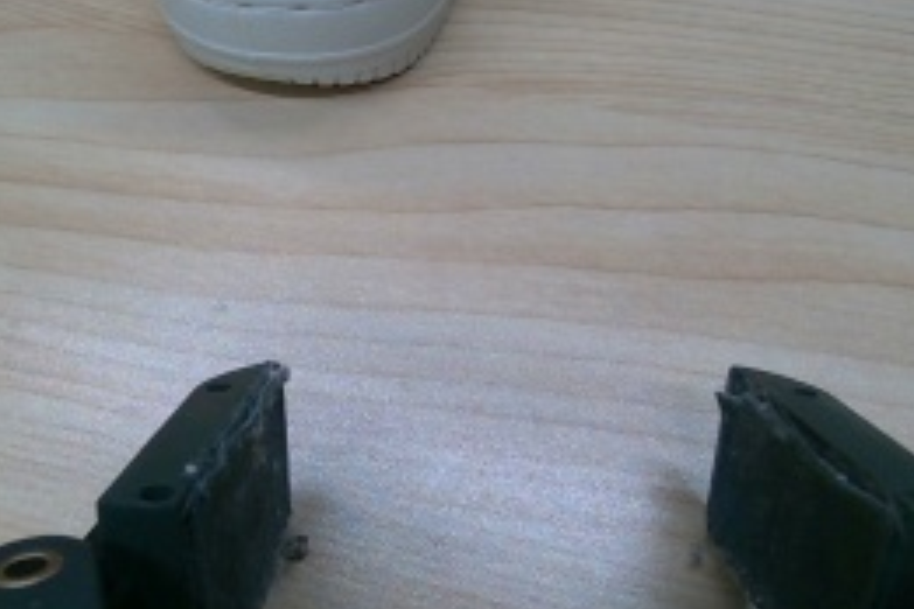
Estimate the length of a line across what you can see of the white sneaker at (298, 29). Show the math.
True size ≈ 5.1 cm
Endpoints: (173, 29), (439, 29)
Size in pixels = 439 − 173 = 266 px
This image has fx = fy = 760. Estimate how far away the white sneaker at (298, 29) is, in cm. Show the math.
Depth = focal length × true size ÷ size in pixels = 760 × 5.1 ÷ 266 = 14.6 cm
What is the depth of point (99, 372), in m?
0.118
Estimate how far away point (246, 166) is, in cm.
13.9
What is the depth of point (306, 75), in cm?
14.2
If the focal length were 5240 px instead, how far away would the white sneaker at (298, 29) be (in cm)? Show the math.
Depth = focal length × true size ÷ size in pixels = 5240 × 5.1 ÷ 266 = 100.5 cm
